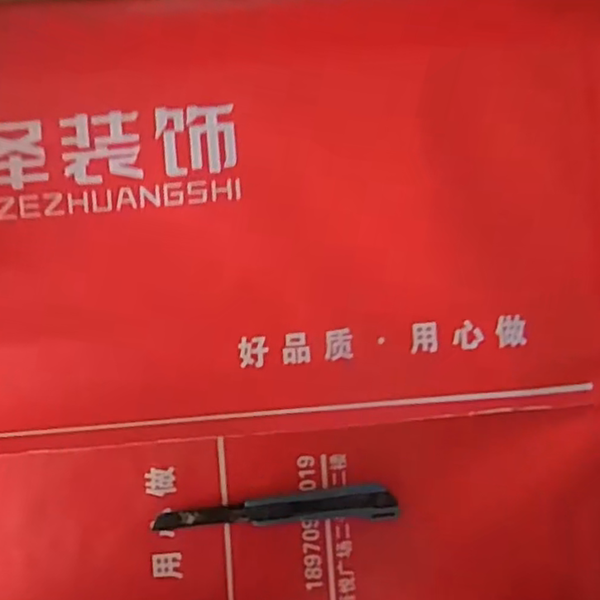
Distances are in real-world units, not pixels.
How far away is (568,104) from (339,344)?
318 millimetres

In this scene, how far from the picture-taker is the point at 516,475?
23.67 inches

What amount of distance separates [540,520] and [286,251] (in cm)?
36.5

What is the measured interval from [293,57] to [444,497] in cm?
44.4

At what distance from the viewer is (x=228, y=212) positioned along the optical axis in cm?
59.0

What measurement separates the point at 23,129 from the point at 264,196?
240mm

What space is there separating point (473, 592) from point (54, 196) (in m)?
0.568

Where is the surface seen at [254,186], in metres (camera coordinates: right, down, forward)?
(-0.044, -0.108, 0.588)

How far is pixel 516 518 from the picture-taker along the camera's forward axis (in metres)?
0.607

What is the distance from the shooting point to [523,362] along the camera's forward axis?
0.598m

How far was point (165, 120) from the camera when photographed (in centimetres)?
58.7

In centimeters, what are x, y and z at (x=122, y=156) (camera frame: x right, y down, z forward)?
(-17.1, -13.7, 59.0)

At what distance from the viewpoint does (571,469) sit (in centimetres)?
60.3

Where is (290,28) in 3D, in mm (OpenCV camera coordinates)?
(-9, -250, 567)

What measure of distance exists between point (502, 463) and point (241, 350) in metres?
0.279

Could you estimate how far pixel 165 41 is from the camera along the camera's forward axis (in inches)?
22.64

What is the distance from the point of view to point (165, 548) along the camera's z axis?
1.969ft

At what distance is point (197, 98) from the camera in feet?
1.919
